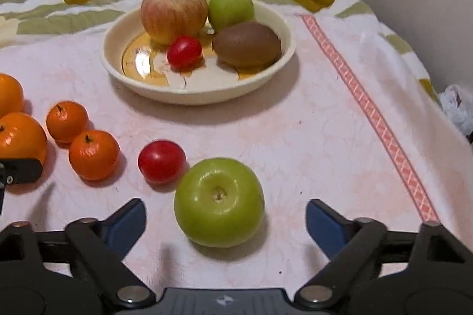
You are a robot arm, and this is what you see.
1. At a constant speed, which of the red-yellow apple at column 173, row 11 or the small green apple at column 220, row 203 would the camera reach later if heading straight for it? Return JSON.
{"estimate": "the red-yellow apple"}
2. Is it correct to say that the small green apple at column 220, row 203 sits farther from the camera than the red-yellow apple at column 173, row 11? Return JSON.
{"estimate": "no"}
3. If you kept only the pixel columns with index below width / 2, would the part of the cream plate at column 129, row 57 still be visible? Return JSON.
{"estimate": "yes"}
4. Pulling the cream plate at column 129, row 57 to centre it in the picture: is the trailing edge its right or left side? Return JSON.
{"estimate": "left"}
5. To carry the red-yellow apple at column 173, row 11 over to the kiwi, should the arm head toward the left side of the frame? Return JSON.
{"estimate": "no"}
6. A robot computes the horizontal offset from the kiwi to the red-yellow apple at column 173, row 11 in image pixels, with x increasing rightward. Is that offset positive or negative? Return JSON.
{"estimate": "negative"}
